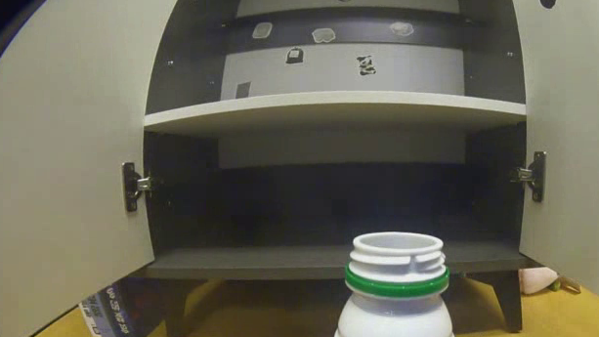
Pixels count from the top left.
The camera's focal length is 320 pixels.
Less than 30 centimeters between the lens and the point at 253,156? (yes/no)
no
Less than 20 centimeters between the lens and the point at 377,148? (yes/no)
no
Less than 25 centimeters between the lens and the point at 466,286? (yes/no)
no
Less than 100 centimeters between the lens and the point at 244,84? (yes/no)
yes
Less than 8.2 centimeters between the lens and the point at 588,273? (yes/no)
no
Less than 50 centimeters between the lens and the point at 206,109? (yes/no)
yes
